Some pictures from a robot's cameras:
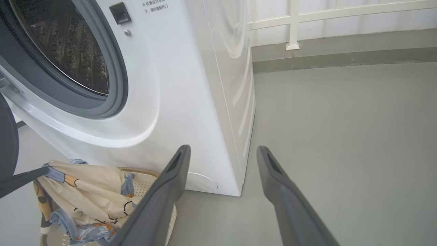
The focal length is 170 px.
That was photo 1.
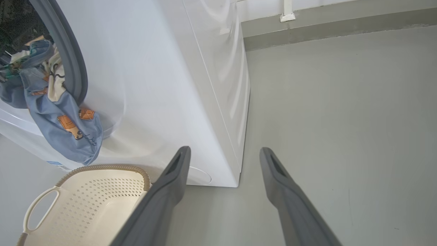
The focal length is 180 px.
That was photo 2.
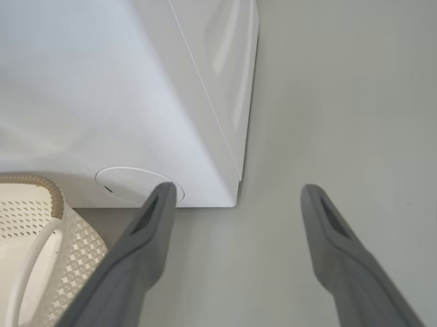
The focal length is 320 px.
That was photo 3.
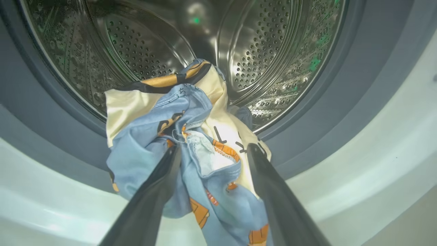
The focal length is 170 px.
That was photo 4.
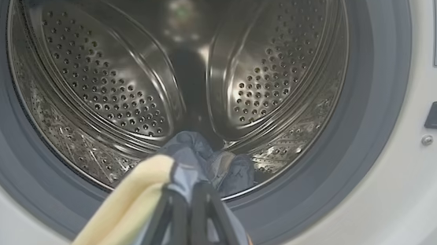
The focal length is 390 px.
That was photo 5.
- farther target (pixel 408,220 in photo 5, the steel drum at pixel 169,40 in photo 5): the steel drum at pixel 169,40 in photo 5
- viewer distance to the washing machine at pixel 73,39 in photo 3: 0.21 m
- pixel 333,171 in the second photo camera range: 0.40 m
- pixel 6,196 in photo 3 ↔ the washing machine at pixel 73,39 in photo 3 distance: 0.31 m
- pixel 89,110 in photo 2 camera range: 0.30 m
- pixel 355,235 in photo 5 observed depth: 0.35 m
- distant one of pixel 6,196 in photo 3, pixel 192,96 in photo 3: pixel 6,196 in photo 3
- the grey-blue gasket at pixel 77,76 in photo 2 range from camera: 0.25 m
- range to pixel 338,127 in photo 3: 0.45 m
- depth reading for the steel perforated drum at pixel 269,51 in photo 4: 0.42 m
